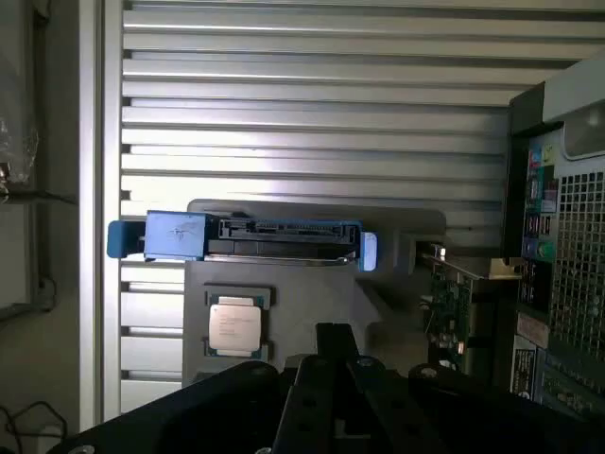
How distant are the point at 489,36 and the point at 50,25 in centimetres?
129.6

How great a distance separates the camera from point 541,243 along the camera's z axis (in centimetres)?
27.2

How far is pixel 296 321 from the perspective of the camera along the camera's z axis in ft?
1.034

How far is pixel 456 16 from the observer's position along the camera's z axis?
0.306 m

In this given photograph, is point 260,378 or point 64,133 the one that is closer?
point 260,378

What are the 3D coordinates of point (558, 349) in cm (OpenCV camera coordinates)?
(17.3, 8.0, 24.9)

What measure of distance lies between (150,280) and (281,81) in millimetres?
204

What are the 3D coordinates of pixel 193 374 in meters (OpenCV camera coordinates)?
(-0.093, 0.122, 0.317)

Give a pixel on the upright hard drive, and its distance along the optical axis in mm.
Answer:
(250, 236), 165 mm

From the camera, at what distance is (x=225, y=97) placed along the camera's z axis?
12.37 inches

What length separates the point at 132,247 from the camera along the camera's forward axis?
0.163 metres

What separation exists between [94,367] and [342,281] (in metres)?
0.232

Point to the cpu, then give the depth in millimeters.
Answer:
(234, 325), 303 millimeters

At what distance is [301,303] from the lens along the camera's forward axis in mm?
314

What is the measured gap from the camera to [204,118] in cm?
31.5

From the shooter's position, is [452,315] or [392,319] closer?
[392,319]

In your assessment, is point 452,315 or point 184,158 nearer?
point 452,315

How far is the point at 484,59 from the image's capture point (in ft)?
1.005

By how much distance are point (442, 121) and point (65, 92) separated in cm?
119.6
